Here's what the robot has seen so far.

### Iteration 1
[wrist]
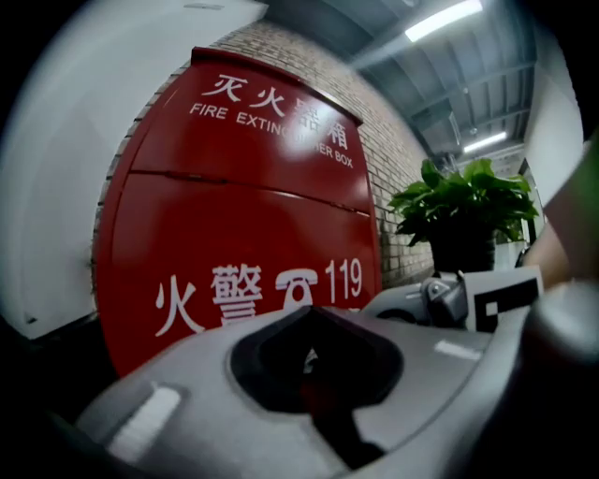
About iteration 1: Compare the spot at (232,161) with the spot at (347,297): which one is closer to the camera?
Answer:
the spot at (232,161)
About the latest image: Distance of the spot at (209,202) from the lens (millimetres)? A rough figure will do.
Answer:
102 mm

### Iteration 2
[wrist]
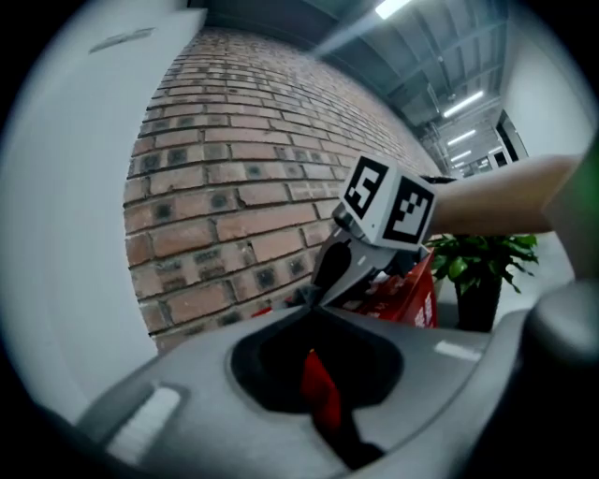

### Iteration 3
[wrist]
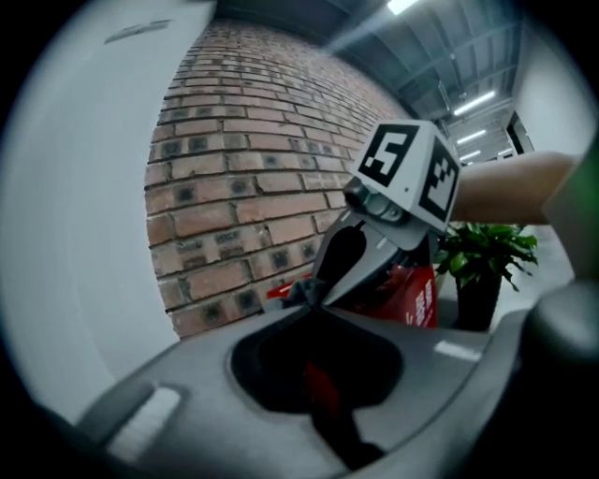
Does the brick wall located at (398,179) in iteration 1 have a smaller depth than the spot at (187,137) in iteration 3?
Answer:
no

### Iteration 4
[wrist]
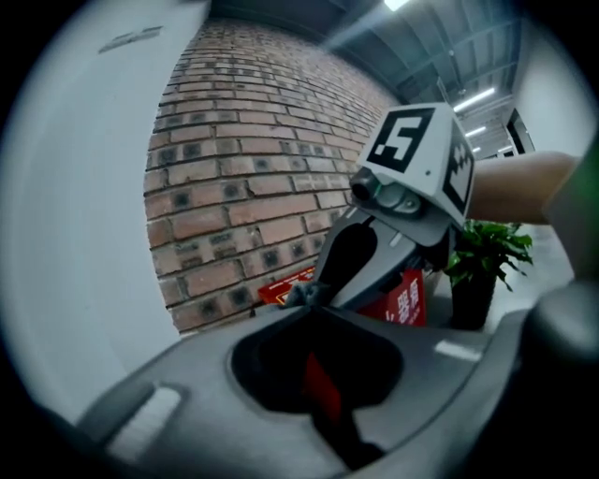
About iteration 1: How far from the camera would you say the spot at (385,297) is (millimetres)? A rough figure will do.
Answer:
127 mm
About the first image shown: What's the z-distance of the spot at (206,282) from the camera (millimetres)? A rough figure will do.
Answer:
94 mm
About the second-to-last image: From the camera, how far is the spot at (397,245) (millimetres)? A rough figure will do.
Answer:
101 mm
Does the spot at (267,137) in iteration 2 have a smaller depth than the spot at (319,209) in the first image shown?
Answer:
no
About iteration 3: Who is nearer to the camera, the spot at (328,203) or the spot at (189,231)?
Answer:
the spot at (189,231)
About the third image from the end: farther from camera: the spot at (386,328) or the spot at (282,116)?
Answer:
the spot at (282,116)
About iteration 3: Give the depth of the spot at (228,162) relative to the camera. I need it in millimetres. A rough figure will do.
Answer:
271 mm
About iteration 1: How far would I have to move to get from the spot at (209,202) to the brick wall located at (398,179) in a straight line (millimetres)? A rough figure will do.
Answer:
1079 mm
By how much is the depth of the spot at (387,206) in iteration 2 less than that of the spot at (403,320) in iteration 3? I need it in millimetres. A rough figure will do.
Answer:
76 mm
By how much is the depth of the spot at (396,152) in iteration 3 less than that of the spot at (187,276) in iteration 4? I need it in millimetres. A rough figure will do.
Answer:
146 mm
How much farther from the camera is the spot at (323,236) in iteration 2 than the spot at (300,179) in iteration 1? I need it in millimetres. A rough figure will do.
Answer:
210 mm
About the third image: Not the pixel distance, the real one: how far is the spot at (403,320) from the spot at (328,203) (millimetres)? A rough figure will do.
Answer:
323 mm
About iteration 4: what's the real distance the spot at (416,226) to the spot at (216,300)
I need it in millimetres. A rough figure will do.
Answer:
338 mm
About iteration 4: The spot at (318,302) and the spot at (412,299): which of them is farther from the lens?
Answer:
the spot at (412,299)
